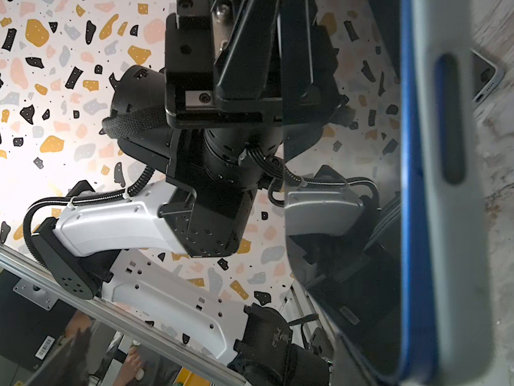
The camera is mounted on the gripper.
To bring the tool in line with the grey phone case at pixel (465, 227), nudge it right.
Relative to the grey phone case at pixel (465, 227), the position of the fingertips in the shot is lower.
